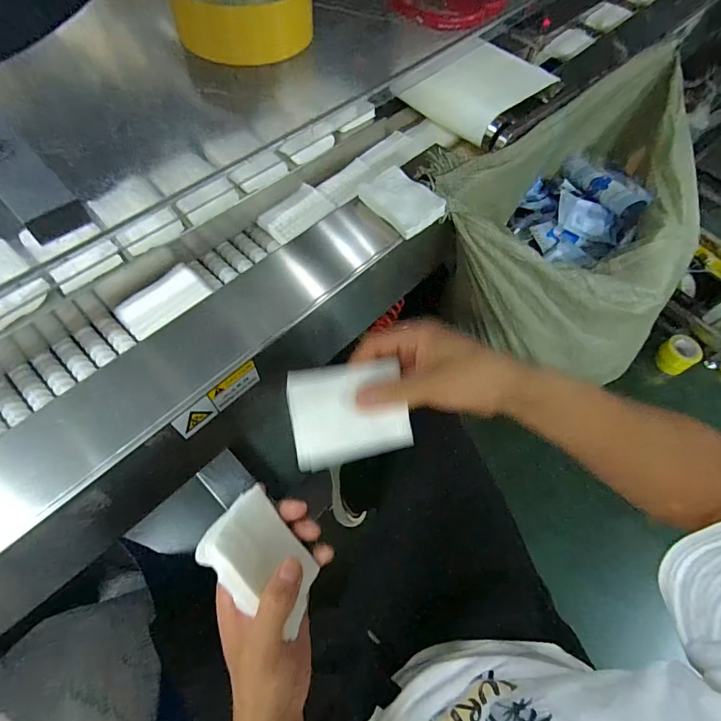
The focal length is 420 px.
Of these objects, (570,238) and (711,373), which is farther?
(711,373)

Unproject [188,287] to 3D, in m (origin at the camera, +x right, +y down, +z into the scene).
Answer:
(-0.221, -0.094, 0.532)

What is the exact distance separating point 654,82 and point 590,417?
0.85m

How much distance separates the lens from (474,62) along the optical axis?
2.328 ft

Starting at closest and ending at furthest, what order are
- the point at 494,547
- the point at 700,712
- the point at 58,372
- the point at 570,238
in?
the point at 700,712
the point at 58,372
the point at 494,547
the point at 570,238

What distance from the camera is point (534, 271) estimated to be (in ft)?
2.23

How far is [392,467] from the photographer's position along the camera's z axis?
681 millimetres

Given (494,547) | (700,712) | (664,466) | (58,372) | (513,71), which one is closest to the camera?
(700,712)

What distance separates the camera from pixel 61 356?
1.682ft

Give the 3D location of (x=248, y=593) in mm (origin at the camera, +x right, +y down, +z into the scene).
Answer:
(-85, 177, 316)

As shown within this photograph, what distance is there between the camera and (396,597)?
0.62 metres

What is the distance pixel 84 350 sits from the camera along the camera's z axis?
0.52m

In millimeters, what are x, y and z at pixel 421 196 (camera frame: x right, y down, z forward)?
(80, -214, 543)

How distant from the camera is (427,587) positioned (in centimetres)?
62.2

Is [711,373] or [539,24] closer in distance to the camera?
[539,24]

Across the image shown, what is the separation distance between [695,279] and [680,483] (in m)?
1.70

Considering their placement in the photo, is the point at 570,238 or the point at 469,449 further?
the point at 570,238

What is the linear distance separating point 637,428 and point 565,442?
5.9 centimetres

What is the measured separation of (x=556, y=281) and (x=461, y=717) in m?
0.61

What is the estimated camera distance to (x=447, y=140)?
696 millimetres

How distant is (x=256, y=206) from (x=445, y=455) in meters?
0.49

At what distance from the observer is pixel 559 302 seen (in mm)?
723

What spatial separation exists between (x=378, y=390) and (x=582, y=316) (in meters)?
0.55
